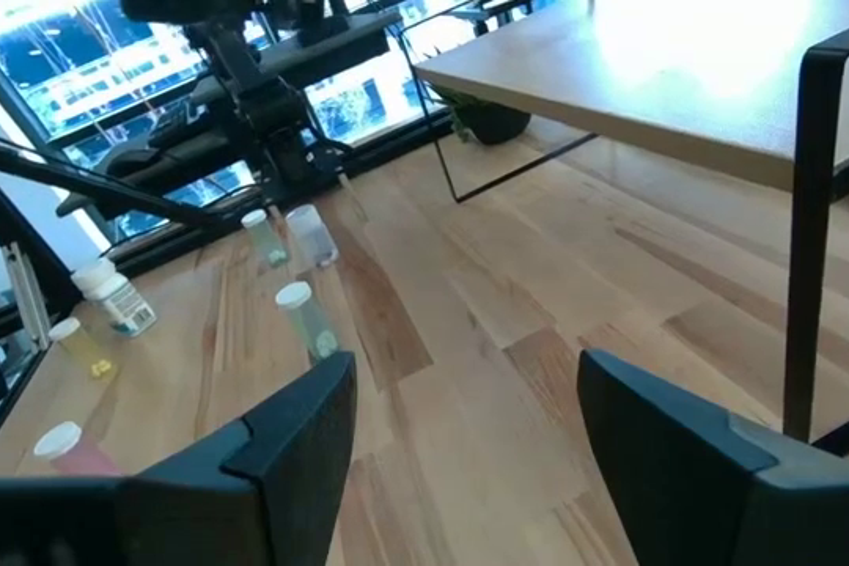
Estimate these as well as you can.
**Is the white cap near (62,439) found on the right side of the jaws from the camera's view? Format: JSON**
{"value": false}

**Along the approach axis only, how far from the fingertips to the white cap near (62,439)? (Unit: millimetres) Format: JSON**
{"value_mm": 173}

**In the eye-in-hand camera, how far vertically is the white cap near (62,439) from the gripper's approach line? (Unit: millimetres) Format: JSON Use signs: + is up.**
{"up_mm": -152}

